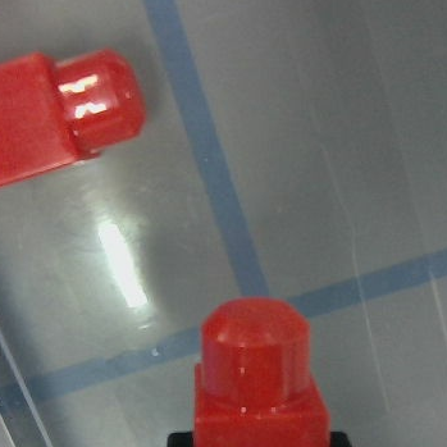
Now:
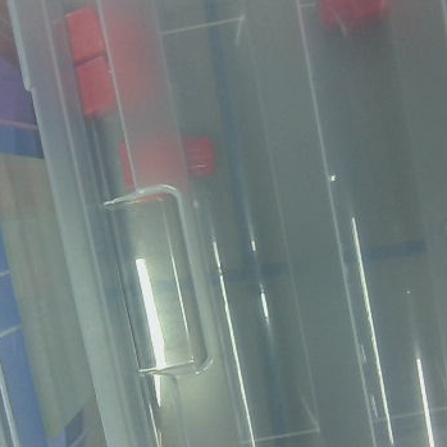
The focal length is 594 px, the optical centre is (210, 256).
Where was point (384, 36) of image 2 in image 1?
out of view
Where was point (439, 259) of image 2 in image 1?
out of view
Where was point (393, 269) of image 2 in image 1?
out of view
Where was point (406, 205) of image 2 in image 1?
out of view
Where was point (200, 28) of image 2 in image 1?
out of view
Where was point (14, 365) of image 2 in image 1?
out of view
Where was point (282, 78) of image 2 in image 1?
out of view
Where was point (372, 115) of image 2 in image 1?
out of view
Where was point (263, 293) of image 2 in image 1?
hidden
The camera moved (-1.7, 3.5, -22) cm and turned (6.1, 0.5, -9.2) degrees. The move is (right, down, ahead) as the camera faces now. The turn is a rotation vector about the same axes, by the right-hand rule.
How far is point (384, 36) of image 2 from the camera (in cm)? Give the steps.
Same point in image 1: out of view, so can't triangulate
Depth by eye ≈ 41.1 cm
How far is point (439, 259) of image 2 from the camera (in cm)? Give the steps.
Same point in image 1: out of view, so can't triangulate
Depth by eye ≈ 42.5 cm
